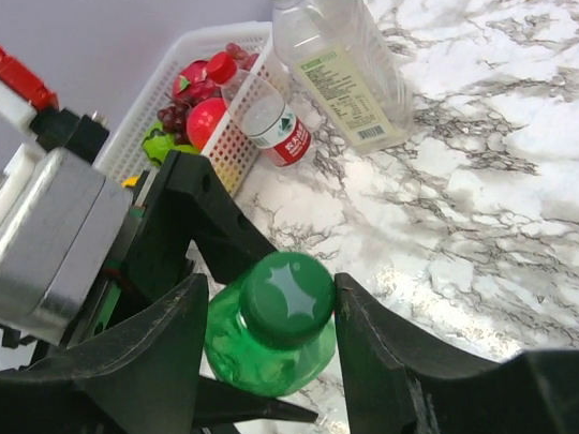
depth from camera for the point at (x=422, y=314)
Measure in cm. 38.3
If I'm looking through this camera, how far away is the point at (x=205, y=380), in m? 0.175
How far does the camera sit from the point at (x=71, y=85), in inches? 25.6
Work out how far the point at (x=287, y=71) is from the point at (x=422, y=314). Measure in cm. 41.1
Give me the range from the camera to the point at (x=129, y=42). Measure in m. 0.677
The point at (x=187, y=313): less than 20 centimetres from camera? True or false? true
